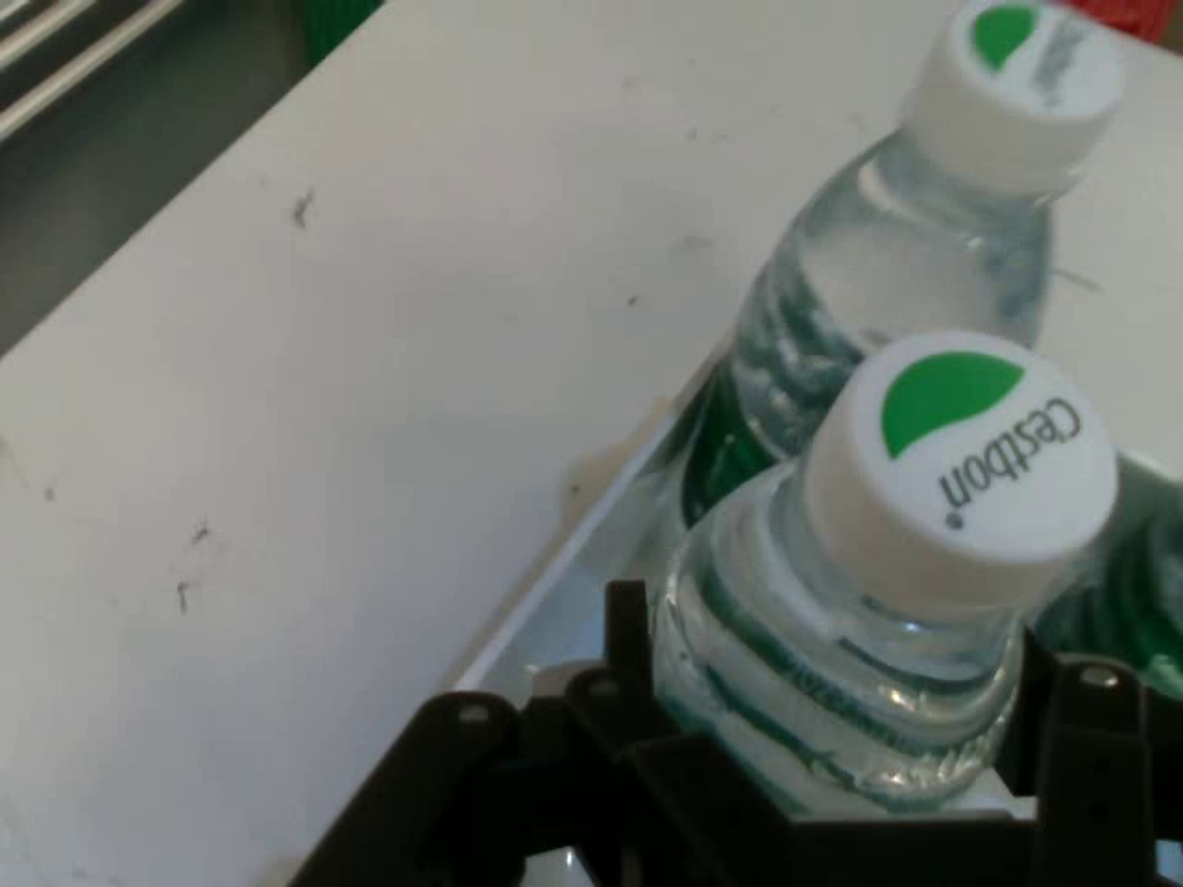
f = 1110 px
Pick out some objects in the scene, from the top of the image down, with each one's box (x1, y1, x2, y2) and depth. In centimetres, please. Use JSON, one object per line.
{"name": "metal rack", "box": [0, 0, 187, 144], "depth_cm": 48.7}
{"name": "green object", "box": [972, 6, 1037, 72], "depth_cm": 19.3}
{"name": "green object", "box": [882, 351, 1024, 458], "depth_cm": 13.0}
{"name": "clear plastic tray", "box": [457, 360, 1170, 887], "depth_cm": 30.6}
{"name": "green object", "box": [682, 368, 776, 525], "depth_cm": 27.1}

